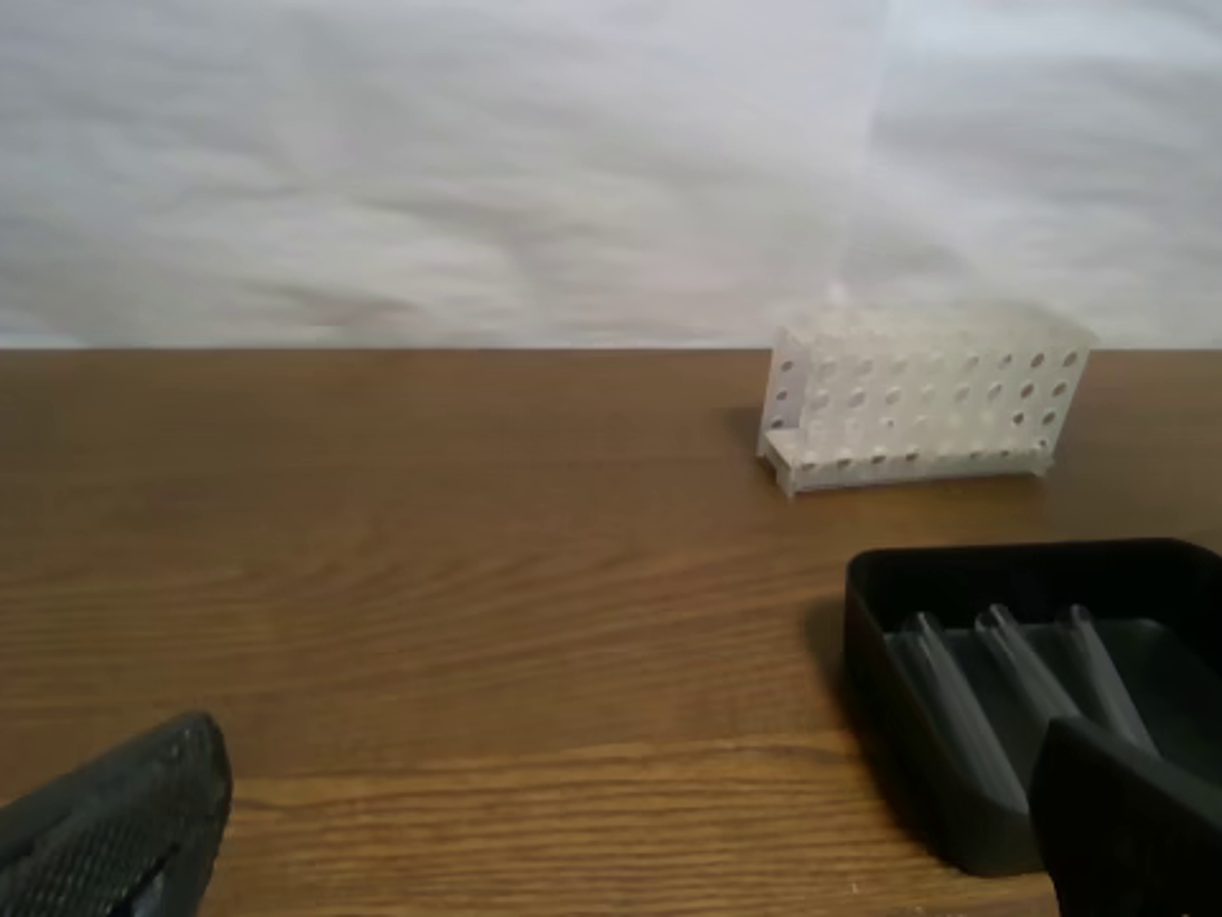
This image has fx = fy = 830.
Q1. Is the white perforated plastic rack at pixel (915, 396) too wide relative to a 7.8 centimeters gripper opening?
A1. yes

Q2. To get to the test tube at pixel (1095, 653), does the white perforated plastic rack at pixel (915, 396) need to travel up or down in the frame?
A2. down

